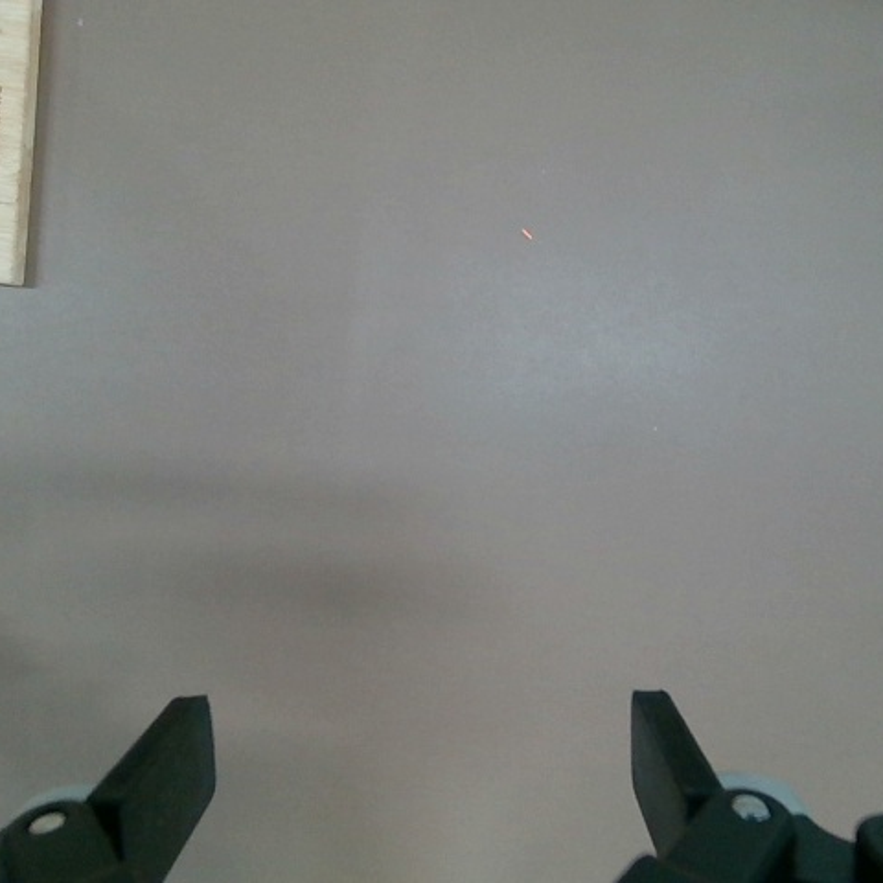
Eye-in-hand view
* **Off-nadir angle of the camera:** 4°
